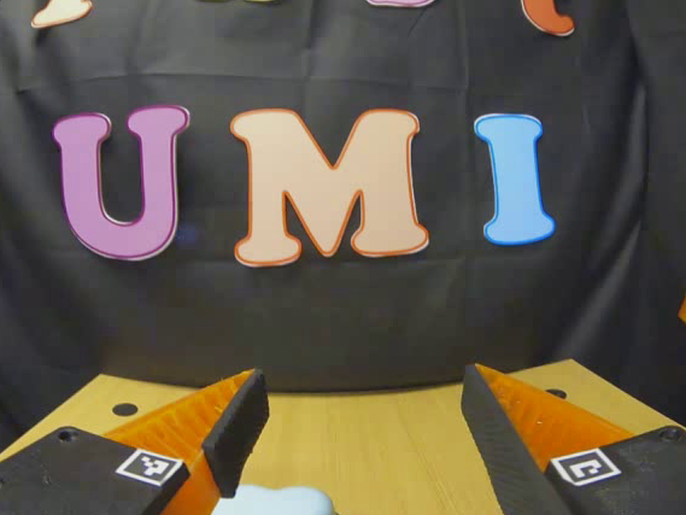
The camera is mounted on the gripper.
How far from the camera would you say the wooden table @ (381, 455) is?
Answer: 56.1 cm
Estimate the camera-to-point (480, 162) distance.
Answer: 67.6 cm
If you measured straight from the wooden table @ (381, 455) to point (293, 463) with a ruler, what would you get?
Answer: 14.2 cm
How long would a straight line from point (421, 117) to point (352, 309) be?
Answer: 41.8 cm
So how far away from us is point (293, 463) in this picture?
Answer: 54.3 cm
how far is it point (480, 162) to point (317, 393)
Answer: 62.2 cm
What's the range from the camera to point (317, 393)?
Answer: 76.9 cm
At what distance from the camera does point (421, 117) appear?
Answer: 65.3 cm
